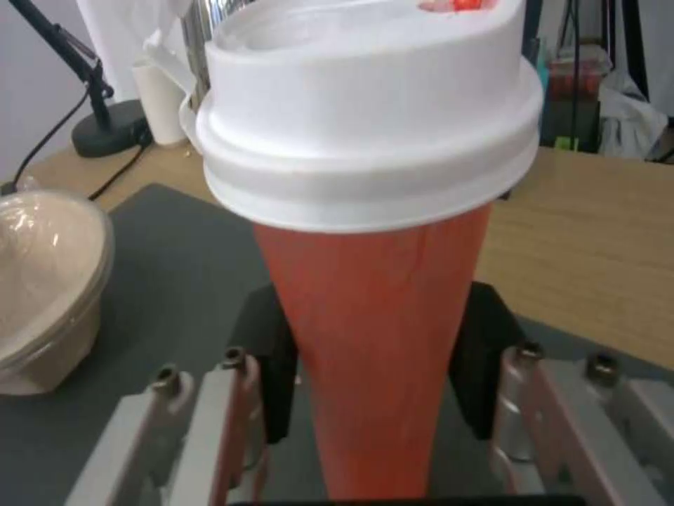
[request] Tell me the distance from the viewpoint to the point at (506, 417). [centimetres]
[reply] 9.5cm.
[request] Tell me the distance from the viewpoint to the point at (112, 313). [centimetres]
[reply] 31.7cm.
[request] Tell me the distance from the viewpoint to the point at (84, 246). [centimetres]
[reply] 30.1cm.
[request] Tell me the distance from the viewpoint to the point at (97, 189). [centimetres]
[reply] 48.8cm.
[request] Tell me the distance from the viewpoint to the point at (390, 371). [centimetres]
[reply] 9.5cm.
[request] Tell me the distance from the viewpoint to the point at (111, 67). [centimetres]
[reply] 88.8cm.
